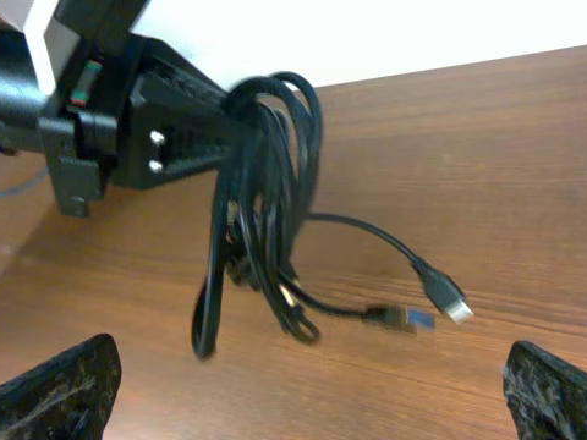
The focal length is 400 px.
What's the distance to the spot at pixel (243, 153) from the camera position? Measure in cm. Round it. Approximately 20 cm.
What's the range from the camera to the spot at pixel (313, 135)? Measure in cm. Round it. Approximately 19 cm.
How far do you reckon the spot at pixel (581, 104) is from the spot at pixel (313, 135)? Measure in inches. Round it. Approximately 18 in.
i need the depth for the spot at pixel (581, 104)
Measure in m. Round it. Approximately 0.48 m.
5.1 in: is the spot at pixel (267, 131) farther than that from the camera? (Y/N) Y.
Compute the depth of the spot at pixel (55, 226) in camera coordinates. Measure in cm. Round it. Approximately 91 cm.
